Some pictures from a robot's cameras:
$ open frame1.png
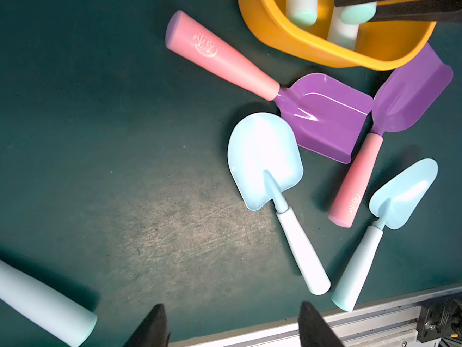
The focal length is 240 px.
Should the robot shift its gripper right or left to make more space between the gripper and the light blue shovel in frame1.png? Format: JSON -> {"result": "left"}
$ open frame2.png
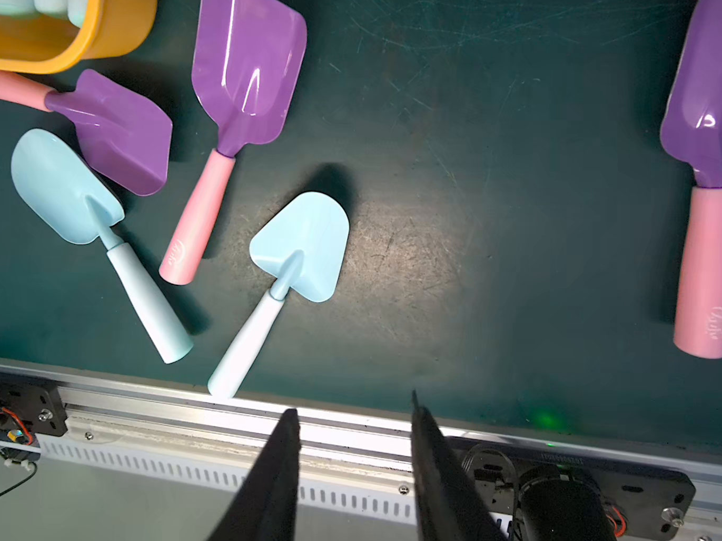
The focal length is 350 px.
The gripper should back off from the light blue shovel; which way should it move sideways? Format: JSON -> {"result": "right"}
